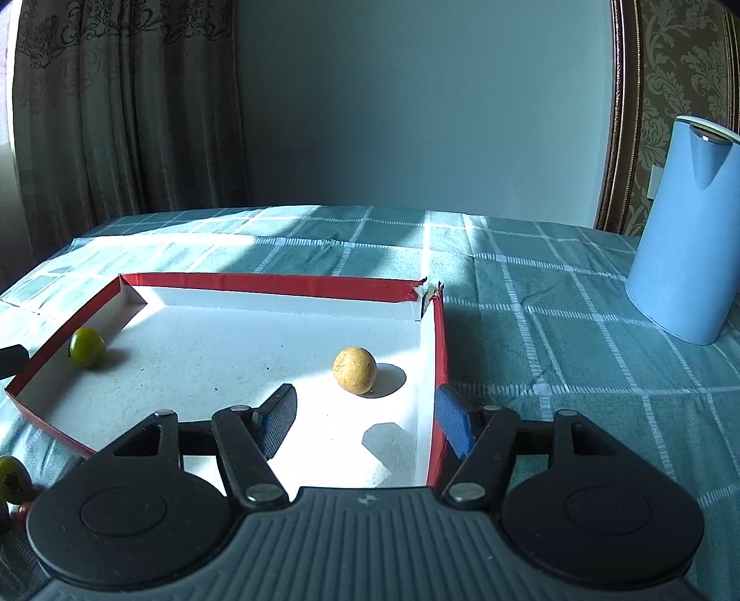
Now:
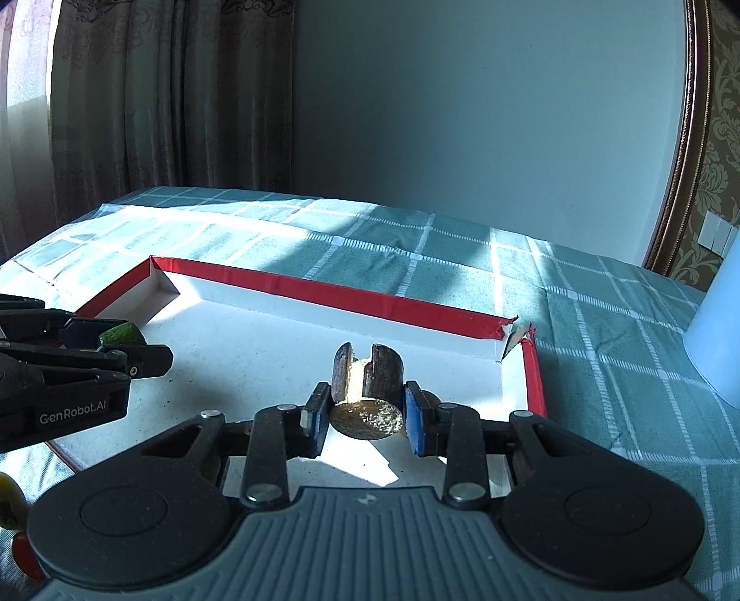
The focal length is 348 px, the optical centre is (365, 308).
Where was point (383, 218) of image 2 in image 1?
[324, 216]
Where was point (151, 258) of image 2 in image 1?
[119, 276]
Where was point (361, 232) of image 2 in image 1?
[303, 231]
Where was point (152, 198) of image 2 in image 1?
[118, 228]
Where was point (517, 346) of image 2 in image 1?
[430, 303]
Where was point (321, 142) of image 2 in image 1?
[272, 154]
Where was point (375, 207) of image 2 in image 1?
[317, 208]
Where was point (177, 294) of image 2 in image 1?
[144, 304]
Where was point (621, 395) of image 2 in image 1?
[547, 338]
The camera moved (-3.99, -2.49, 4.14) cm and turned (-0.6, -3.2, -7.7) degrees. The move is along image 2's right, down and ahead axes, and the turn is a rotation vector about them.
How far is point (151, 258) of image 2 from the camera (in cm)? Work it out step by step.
Match in image 1: (119, 276)
Lens distortion: too large to triangulate
Depth ≈ 27.4 cm
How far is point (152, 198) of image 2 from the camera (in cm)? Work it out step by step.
Match in image 1: (118, 228)
Lens distortion: too large to triangulate
Depth ≈ 53.4 cm
